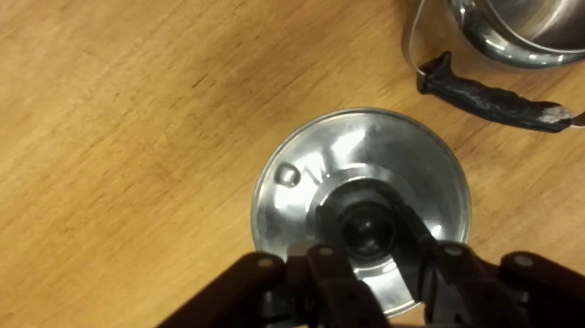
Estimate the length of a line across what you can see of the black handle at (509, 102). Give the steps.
Real size ≈ 7.8 cm
Edges: (420, 66), (568, 127)
Apparent size = sqrt((568 - 420)^2 + (127 - 66)^2) = 160 px
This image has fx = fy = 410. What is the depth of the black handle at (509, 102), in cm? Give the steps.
Distance from the camera = focal length * real size / apparent size = 410 * 7.8 / 160 = 20.0 cm
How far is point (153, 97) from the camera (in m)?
0.243
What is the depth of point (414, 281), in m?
0.148
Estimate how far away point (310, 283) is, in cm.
11.4
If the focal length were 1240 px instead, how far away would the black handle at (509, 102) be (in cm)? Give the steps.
Distance from the camera = focal length * real size / apparent size = 1240 * 7.8 / 160 = 60.5 cm
